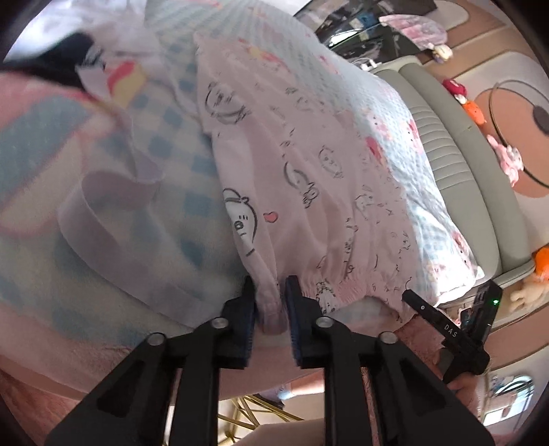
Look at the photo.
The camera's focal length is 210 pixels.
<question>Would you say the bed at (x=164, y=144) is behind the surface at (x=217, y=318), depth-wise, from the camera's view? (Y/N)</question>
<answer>Y.</answer>
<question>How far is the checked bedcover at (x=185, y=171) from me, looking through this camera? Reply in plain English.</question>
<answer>The camera is separated from the checked bedcover at (x=185, y=171) by 0.114 metres.</answer>
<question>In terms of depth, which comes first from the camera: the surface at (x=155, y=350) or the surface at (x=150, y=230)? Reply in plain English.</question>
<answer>For the surface at (x=155, y=350) versus the surface at (x=150, y=230), closer to the camera is the surface at (x=155, y=350).</answer>
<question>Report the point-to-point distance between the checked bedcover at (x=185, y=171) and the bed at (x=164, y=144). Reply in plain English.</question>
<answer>The Euclidean distance from the checked bedcover at (x=185, y=171) to the bed at (x=164, y=144) measures 0.022 metres.</answer>
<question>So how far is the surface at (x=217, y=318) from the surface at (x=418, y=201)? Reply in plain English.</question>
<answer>The surface at (x=217, y=318) and the surface at (x=418, y=201) are 0.614 metres apart.</answer>
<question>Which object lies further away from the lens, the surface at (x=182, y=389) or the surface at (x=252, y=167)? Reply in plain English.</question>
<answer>Of the surface at (x=182, y=389) and the surface at (x=252, y=167), the camera is farther from the surface at (x=252, y=167).</answer>
